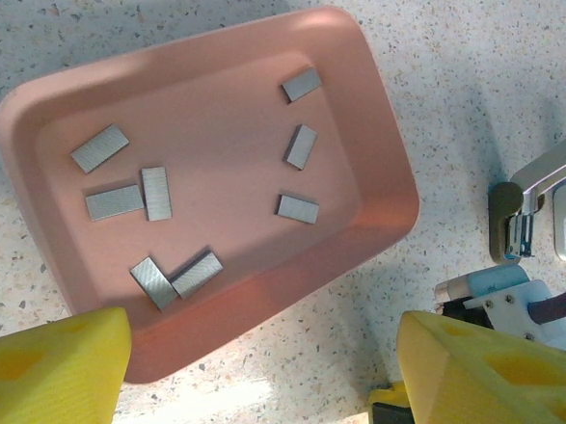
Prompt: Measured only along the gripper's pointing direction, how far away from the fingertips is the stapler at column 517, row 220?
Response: ~17.5 centimetres

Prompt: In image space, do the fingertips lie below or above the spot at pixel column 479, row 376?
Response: above

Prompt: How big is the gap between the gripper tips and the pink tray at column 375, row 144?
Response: ~15.5 centimetres

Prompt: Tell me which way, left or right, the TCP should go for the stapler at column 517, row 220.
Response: right

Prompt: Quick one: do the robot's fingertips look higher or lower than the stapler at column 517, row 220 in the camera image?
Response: lower

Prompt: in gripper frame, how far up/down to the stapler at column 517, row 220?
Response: 7.2 centimetres down

